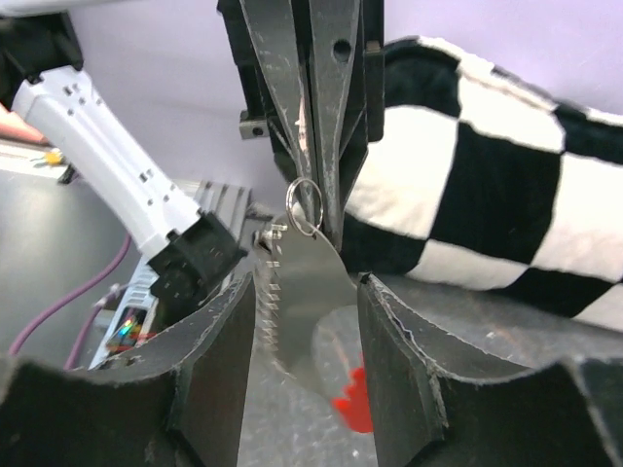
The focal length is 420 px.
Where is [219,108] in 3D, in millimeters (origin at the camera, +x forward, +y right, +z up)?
(672, -147, 200)

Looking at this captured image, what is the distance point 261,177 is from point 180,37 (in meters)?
0.26

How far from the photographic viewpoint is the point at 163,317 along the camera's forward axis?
49.2 cm

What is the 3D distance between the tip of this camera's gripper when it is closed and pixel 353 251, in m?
0.45

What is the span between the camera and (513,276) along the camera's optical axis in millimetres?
585

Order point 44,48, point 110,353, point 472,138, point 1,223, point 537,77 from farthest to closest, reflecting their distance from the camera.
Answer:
point 537,77 > point 1,223 > point 472,138 > point 110,353 > point 44,48

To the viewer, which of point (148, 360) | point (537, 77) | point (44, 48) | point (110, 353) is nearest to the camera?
point (148, 360)

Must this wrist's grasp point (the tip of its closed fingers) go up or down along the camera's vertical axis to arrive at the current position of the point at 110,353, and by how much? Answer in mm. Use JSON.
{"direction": "down", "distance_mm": 116}

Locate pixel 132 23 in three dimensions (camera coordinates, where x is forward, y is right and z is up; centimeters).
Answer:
(59.7, -25.5, 29.9)

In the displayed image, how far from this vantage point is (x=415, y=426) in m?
0.07

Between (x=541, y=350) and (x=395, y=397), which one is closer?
(x=395, y=397)

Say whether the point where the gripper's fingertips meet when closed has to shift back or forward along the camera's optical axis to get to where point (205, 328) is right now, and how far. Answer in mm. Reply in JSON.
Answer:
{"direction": "back", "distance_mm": 56}

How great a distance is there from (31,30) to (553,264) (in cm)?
65.2

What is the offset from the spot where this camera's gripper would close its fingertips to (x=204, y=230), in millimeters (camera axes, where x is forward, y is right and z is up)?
(294, -110, 21)

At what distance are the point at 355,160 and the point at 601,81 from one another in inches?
24.80

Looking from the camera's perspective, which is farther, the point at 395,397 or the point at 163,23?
the point at 163,23

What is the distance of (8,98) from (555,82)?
0.71m

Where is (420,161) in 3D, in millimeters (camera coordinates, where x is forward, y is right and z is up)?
(532, 137, 90)

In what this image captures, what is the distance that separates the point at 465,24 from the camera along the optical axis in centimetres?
59.5

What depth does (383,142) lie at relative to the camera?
541mm

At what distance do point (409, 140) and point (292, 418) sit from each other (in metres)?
0.36

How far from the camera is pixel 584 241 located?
55.9 cm

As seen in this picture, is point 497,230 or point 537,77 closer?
point 497,230

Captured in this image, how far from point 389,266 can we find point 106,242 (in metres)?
0.40

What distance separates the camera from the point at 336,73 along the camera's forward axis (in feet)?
0.57

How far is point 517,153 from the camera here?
0.53 m

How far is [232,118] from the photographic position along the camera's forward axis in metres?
0.68
